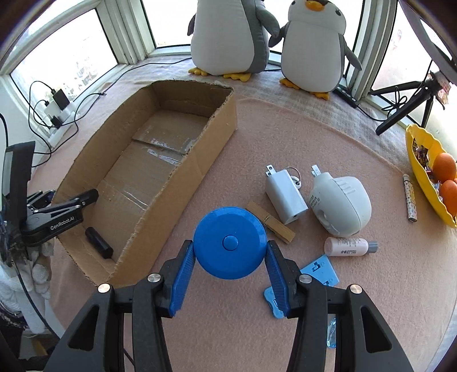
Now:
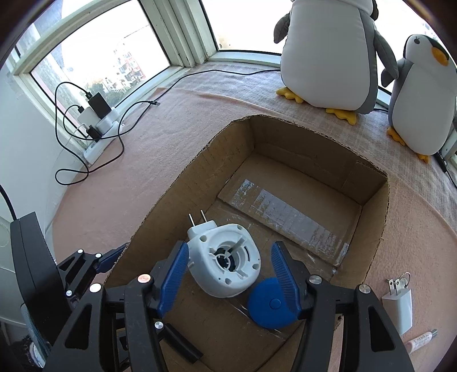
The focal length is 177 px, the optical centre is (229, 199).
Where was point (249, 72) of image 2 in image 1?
[175, 61]
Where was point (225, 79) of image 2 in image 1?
[156, 69]
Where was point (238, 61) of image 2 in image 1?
[169, 55]
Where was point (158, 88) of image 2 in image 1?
[106, 83]
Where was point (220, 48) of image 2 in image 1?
[157, 45]
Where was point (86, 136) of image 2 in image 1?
[50, 124]
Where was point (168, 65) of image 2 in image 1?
[115, 64]
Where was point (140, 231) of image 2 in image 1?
[80, 155]
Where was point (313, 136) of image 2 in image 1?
[185, 84]
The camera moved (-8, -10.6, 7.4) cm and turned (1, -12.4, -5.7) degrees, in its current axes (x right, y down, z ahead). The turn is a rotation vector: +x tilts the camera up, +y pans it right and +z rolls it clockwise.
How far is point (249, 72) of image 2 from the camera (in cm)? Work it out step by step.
In image 1: (175, 61)
Lens distortion: too large to triangulate
Estimated depth ~ 34.4 cm
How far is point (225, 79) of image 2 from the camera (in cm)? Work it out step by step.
In image 1: (156, 69)
Lens distortion: too large to triangulate
Estimated depth ~ 34.7 cm
